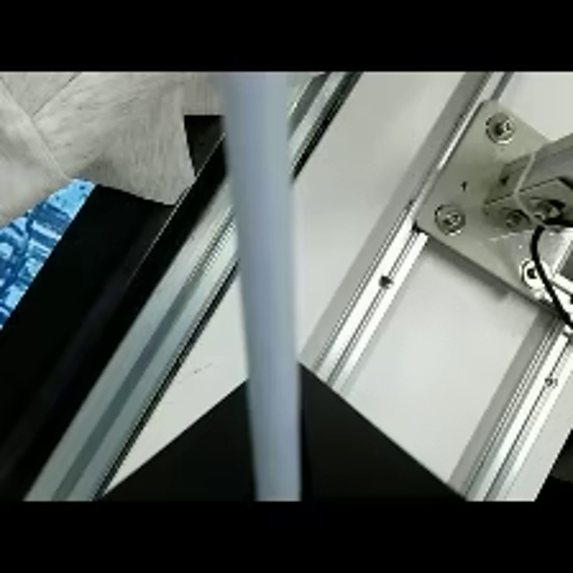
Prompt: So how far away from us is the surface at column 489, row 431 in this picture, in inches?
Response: 16.3 in

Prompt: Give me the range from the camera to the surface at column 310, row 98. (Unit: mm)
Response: 408 mm

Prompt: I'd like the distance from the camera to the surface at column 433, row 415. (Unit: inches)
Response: 16.1 in

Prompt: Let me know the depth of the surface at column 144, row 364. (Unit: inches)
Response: 15.2 in

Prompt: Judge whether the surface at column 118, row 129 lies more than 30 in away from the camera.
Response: no

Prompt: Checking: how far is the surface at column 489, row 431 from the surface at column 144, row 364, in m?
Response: 0.234 m

